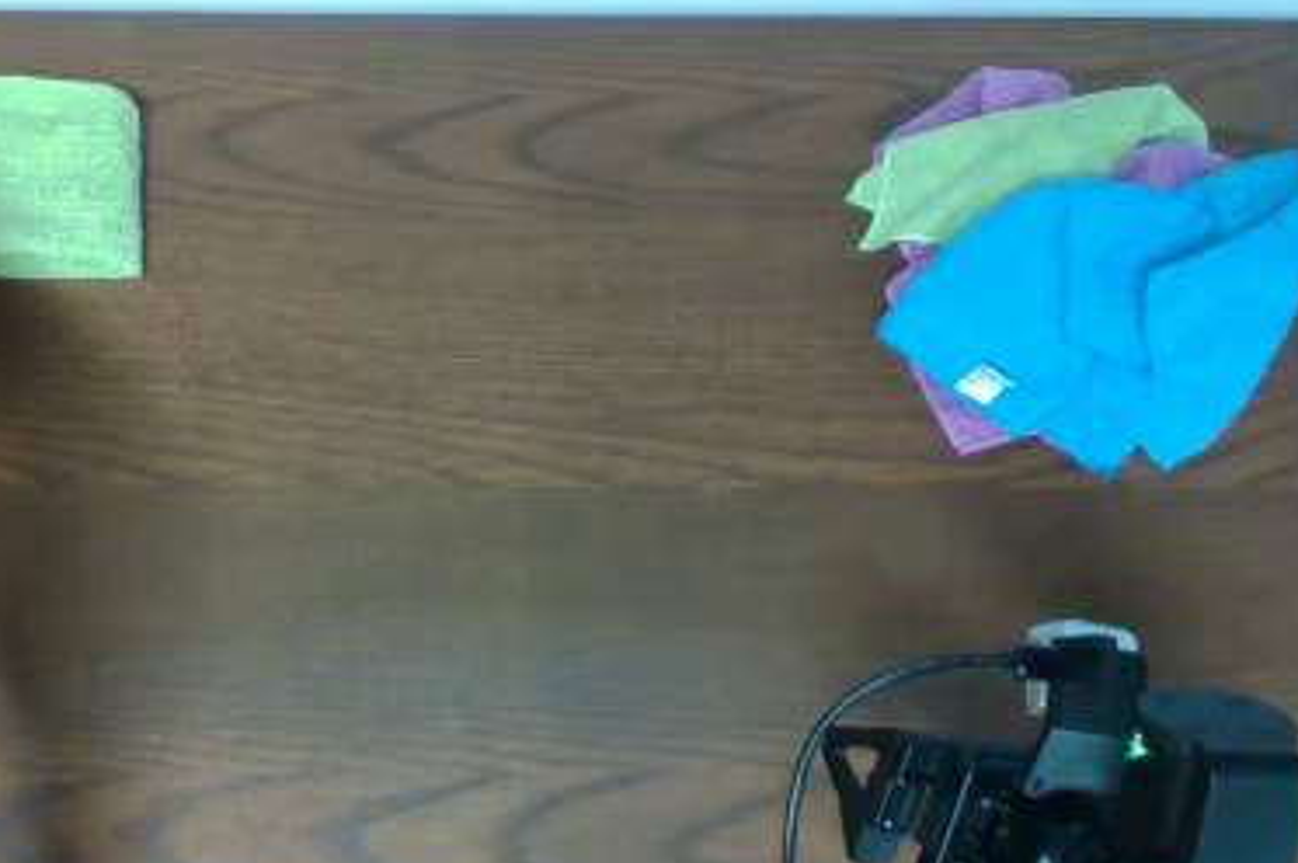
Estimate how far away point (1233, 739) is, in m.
0.585
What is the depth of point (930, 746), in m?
0.694
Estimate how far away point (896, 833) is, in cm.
70.4
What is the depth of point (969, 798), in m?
0.684
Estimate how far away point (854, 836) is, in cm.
71.8
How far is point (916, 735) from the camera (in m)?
0.694
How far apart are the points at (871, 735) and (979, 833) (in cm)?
6.7
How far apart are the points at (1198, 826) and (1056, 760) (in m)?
0.196
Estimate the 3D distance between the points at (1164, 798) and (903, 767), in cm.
12.0
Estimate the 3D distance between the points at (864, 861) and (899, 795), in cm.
3.7
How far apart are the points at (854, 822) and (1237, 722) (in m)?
0.179
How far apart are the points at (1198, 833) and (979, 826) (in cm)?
12.3
